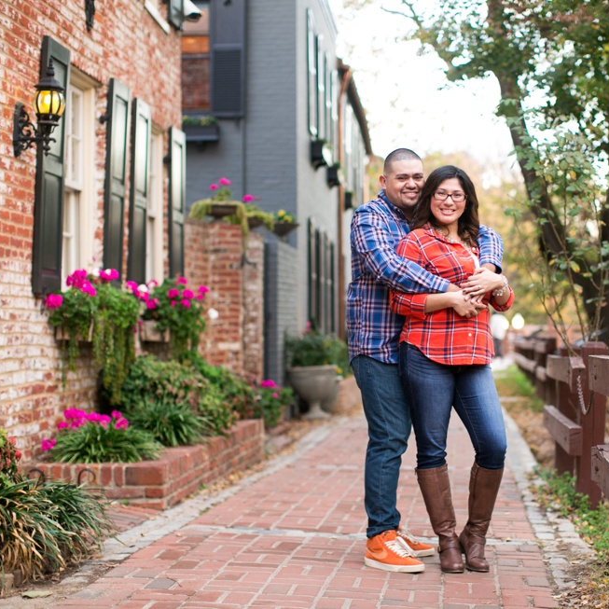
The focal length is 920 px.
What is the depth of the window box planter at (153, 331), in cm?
776.2
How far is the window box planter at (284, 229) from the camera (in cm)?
1216.4
